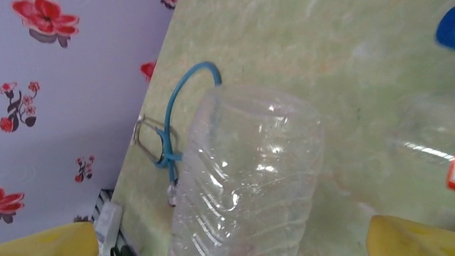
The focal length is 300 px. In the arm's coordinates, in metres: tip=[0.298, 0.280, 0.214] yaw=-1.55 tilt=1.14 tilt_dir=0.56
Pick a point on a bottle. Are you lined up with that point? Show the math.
Bottle: pixel (240, 224)
Where the gripper would land, going straight down: (439, 245)
Error right in the image ≈ -0.025 m
Error up in the image ≈ 0.007 m
Image right, in the arm's axes = (cos(yaw), sin(yaw)) = (cos(-1.55), sin(-1.55)) = (0.021, -1.000)
Image up, in the arm's axes = (-sin(yaw), cos(yaw)) = (1.000, 0.021)
Move = error right · image right + error up · image up = -0.025 · (0.021, -1.000) + 0.007 · (1.000, 0.021) = (0.006, 0.025) m
Goal = tip + move = (0.298, 0.280) + (0.006, 0.025) = (0.304, 0.305) m
Length of the move = √(0.006² + 0.025²) = 0.026 m
Lined up (within 0.02 m)? 0.026 ≥ 0.02, so no
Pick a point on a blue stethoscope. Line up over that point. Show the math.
Blue stethoscope: pixel (168, 158)
Where the gripper would land, going straight down: (439, 245)
Error right in the image ≈ -0.352 m
Error up in the image ≈ 0.153 m
Image right, in the arm's axes = (cos(yaw), sin(yaw)) = (cos(-1.55), sin(-1.55)) = (0.021, -1.000)
Image up, in the arm's axes = (-sin(yaw), cos(yaw)) = (1.000, 0.021)
Move = error right · image right + error up · image up = -0.352 · (0.021, -1.000) + 0.153 · (1.000, 0.021) = (0.146, 0.355) m
Goal = tip + move = (0.298, 0.280) + (0.146, 0.355) = (0.444, 0.635) m
Length of the move = √(0.146² + 0.355²) = 0.384 m
Lined up already (within 0.02 m)? 0.384 ≥ 0.02, so no
